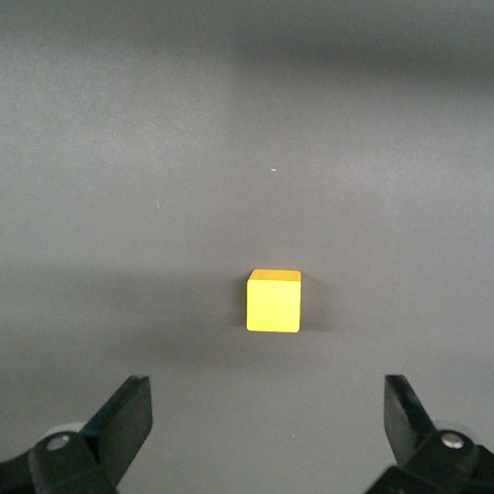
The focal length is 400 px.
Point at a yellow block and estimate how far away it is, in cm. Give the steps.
Location: (273, 288)
Edges: (247, 300), (299, 301)
Apparent size = √((299 − 247)² + (301 − 300)²) = 52 px
Physical size ≈ 4.9 cm
Depth = focal length × physical size / apparent size = 400 × 4.9 / 52 = 37.7 cm
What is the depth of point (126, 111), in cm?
39.5
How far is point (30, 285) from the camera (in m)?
0.425
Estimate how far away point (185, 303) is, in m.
0.424
